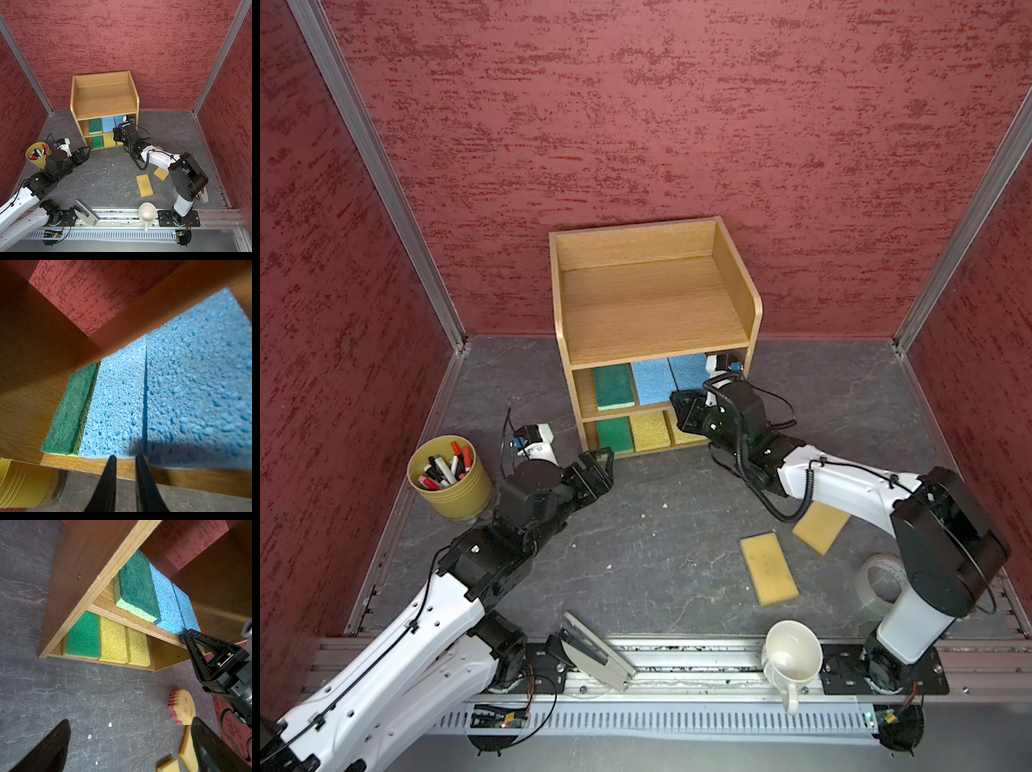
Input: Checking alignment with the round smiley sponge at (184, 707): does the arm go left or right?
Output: right
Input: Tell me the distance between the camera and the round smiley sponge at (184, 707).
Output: 44.5 centimetres
